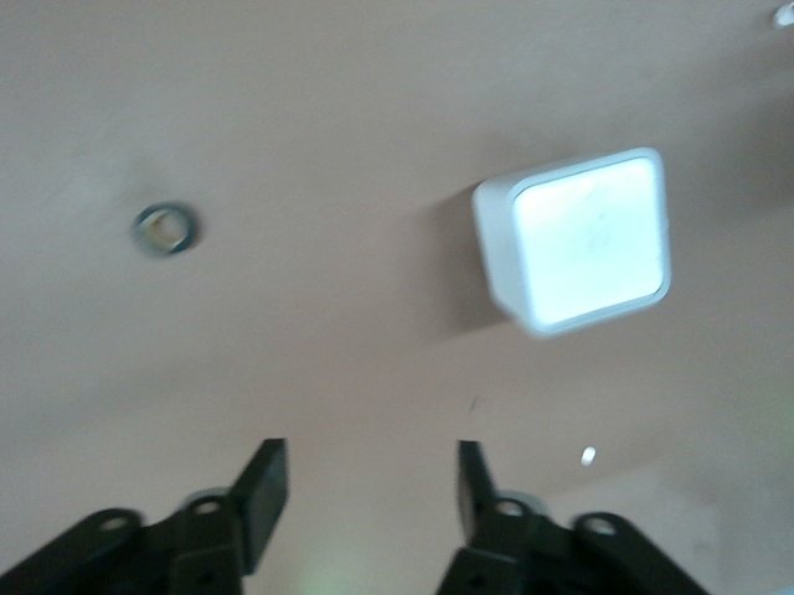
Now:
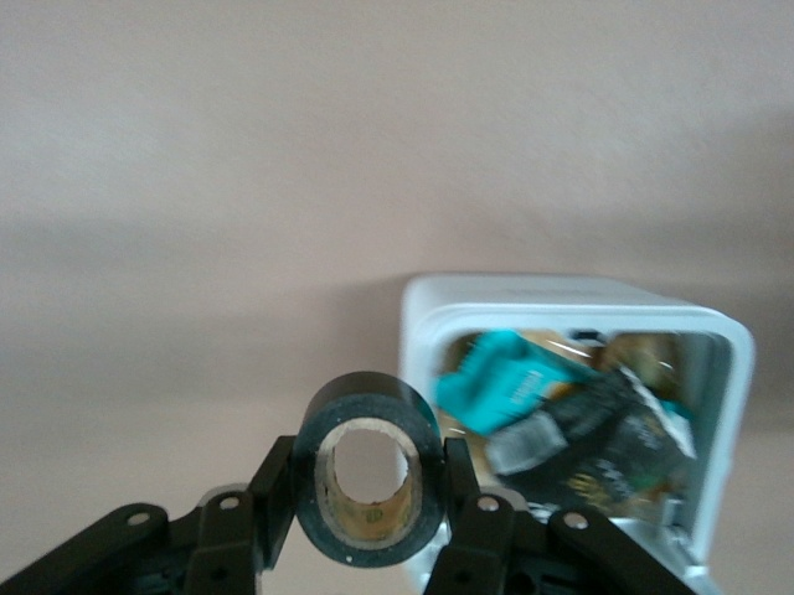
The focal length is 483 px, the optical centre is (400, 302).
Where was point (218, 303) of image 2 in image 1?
[369, 230]
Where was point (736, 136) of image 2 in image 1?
[640, 49]
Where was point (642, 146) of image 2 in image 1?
[588, 70]
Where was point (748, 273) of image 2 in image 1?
[668, 128]
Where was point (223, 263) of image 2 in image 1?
[367, 205]
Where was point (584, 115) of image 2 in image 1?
[551, 61]
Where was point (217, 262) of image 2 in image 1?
[363, 206]
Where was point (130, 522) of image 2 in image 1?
on the gripper
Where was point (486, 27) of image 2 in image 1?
[484, 26]
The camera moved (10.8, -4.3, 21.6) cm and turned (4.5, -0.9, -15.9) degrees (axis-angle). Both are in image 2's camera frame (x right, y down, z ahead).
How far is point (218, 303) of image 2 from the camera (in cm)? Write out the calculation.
In image 1: (369, 230)
Lens distortion: small
With the camera's turn undone = (369, 230) rotated by (-4.5, 0.9, 15.9) degrees = (392, 263)
Disparity in x = 392 − 218 = 174 px
Pixels from centre = 392 − 400 = -8 px
Depth = (focal length × move right − pixels from centre × move ahead) / disparity = (483 × 10.8 − (-8) × 21.6) / 174 = (5216.4 − (-172.8)) / 174 = 5389.2 / 174 = 31.0 cm
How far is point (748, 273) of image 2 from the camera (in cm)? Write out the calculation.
In image 1: (668, 128)
Lens distortion: small
With the camera's turn undone = (668, 128) rotated by (-4.5, 0.9, 15.9) degrees = (705, 247)
Disparity in x = 705 − 748 = -43 px
Pixels from centre = 705 − 400 = 305 px
Depth = (focal length × move right − pixels from centre × move ahead) / disparity = (483 × 10.8 − 305 × 21.6) / (-43) = (5216.4 − 6588) / (-43) = -1371.6 / (-43) = 31.9 cm
